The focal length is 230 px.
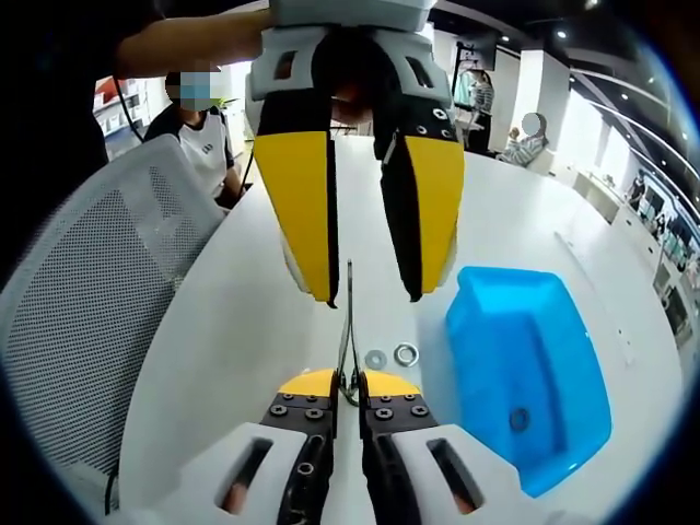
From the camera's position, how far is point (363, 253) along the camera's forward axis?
0.796 ft

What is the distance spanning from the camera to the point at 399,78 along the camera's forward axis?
64 millimetres

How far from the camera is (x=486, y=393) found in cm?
10.3

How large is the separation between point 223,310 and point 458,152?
0.675 ft

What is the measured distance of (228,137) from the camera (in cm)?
74.0

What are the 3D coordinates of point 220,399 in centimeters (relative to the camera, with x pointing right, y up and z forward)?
(-9.3, -9.4, 12.6)

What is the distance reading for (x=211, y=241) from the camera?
0.251 meters

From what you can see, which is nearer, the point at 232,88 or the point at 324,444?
the point at 324,444

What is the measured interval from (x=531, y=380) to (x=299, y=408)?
18.8cm

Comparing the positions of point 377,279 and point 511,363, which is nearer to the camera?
point 511,363

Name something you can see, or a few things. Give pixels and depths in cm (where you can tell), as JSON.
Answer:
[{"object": "tweezers", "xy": [348, 317]}, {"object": "table", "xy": [264, 362], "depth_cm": 15.2}, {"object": "blue container", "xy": [547, 329]}]

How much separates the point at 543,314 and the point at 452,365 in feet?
0.376

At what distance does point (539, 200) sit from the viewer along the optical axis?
418 millimetres

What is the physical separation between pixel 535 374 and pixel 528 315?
0.063 metres

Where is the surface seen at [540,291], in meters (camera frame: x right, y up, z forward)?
(0.180, -0.023, 0.165)

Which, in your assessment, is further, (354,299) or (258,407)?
(354,299)

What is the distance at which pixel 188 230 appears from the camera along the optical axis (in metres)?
0.243

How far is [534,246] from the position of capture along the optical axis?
0.899 ft
